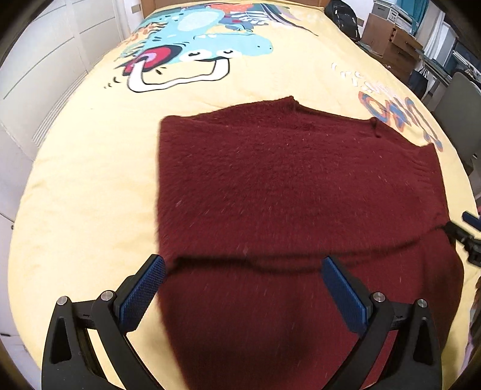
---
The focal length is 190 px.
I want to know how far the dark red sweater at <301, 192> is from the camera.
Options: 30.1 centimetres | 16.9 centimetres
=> 16.9 centimetres
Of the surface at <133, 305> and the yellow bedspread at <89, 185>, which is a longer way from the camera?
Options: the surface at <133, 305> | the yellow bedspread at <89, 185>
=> the yellow bedspread at <89, 185>
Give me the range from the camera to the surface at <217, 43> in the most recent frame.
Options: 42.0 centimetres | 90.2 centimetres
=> 42.0 centimetres
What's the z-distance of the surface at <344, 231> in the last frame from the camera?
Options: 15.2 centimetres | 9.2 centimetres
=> 15.2 centimetres
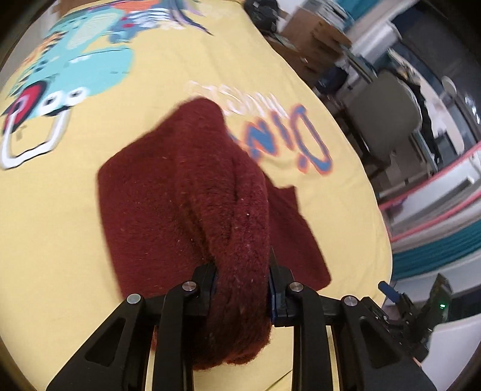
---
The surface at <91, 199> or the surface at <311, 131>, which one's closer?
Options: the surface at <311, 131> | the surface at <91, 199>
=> the surface at <91, 199>
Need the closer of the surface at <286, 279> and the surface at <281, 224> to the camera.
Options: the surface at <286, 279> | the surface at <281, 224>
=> the surface at <286, 279>
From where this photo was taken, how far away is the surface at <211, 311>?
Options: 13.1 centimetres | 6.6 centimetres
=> 6.6 centimetres
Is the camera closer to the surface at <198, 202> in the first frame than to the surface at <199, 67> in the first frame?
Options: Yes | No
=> Yes
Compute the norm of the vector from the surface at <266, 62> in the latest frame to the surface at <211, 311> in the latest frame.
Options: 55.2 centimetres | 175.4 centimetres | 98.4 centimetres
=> 98.4 centimetres
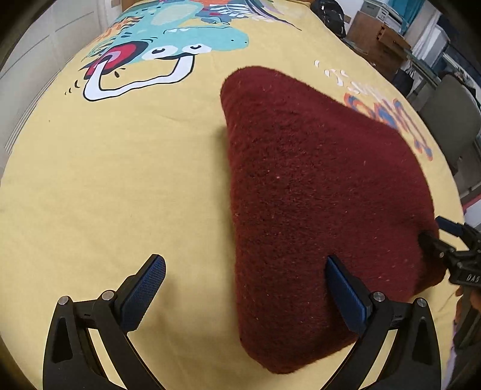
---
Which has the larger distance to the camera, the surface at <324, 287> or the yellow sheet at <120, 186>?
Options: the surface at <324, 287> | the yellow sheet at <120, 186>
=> the yellow sheet at <120, 186>
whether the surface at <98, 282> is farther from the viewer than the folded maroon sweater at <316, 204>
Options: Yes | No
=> Yes
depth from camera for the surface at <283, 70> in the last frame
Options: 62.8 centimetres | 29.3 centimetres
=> 29.3 centimetres
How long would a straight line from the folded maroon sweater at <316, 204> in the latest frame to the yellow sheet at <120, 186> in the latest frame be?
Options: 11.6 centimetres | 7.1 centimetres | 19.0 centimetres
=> 19.0 centimetres
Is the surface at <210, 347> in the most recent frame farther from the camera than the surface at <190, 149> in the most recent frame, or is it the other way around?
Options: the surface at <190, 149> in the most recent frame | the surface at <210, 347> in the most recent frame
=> the surface at <190, 149> in the most recent frame
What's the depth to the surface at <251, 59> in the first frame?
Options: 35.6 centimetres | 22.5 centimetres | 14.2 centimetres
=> 35.6 centimetres
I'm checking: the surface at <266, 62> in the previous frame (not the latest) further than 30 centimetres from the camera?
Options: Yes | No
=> Yes
